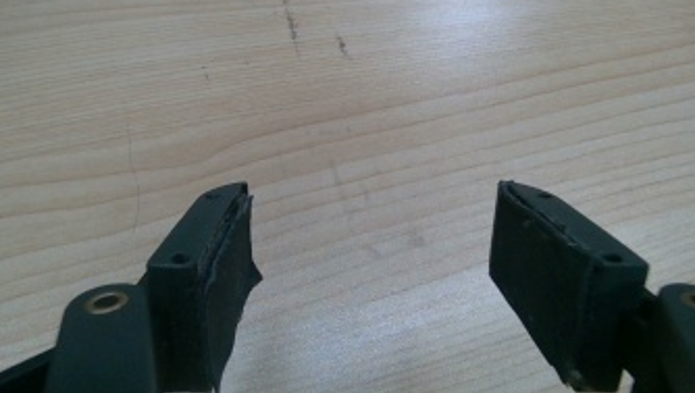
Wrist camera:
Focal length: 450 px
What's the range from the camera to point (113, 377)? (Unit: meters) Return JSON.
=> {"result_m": 0.053}
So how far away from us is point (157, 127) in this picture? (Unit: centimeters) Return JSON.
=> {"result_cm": 18.8}
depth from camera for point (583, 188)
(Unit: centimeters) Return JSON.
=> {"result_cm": 19.2}
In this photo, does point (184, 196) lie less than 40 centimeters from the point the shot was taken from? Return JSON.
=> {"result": true}
